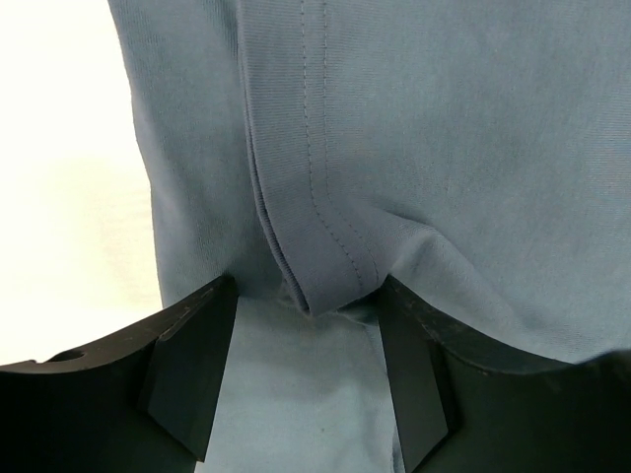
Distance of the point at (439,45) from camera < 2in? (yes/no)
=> no
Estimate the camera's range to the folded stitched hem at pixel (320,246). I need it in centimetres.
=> around 13cm
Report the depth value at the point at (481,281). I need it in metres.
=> around 0.14m
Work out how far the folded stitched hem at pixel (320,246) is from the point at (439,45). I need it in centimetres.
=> around 7cm
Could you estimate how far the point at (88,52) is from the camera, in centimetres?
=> around 11cm
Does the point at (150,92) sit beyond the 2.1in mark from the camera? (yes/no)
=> yes
